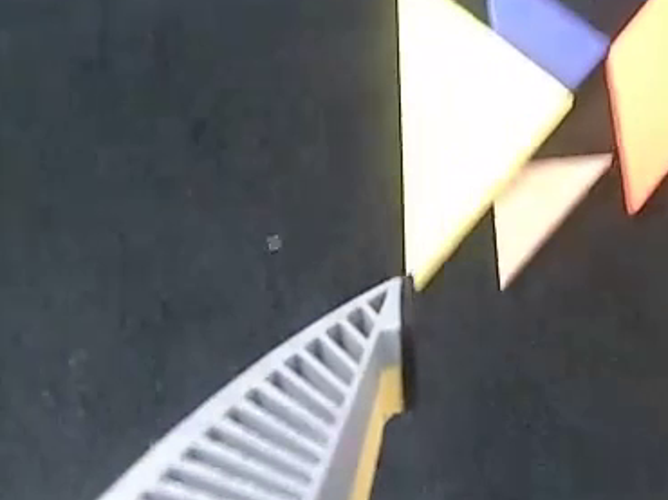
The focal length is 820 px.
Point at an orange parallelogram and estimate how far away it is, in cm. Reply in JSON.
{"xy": [654, 87], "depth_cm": 23.7}
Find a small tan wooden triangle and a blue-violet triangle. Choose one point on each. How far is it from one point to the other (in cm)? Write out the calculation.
Small tan wooden triangle: pixel (537, 204), depth ≈ 23.1 cm
Blue-violet triangle: pixel (533, 20), depth ≈ 24.1 cm
Offset across the image ≈ 5.4 cm
Depth offset = 24.1 - 23.1 = 1.0 cm
Total distance = √(offset across the image² + depth offset²) = √(5.4² + 1.0²) = 5.5 cm
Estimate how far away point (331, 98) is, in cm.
23.6
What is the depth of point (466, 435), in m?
0.221
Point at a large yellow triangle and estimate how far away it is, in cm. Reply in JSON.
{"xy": [457, 114], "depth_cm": 23.5}
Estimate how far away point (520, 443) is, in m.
0.221
